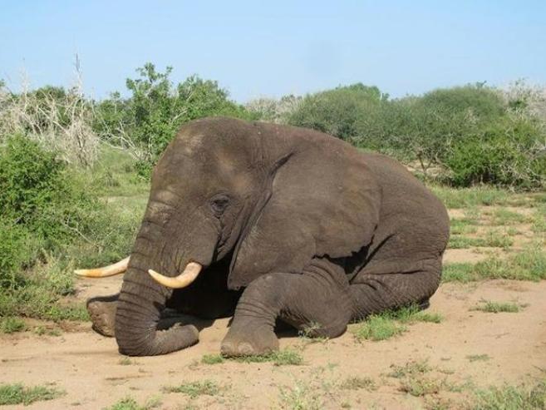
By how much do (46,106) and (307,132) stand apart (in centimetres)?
1449

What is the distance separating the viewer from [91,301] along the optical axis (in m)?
7.01

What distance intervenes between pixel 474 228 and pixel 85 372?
7.98 m

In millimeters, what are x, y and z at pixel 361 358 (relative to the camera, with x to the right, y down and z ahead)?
(665, 1160, 6180)

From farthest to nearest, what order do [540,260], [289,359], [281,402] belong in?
1. [540,260]
2. [289,359]
3. [281,402]

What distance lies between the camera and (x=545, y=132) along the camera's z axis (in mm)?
18503

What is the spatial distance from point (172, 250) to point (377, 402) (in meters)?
1.99

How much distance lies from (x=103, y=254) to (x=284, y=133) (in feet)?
11.2

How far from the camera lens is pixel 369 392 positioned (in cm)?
536

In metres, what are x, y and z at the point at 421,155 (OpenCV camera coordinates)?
(3.69, -1.21, 20.30)

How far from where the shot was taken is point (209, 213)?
6.42 metres

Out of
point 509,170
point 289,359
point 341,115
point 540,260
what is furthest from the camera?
point 341,115

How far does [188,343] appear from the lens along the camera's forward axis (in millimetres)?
6523

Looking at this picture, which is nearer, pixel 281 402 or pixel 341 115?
pixel 281 402

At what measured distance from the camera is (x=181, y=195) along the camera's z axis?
6269 mm

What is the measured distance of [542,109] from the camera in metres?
28.6

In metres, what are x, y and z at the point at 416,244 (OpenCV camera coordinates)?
(1.32, 0.37, 7.50)

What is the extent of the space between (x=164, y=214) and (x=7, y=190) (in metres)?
4.32

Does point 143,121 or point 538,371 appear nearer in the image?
point 538,371

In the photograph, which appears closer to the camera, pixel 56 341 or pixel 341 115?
pixel 56 341

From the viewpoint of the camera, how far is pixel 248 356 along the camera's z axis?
6074 mm

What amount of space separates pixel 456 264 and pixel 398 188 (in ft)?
8.19

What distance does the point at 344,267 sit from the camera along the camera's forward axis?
281 inches
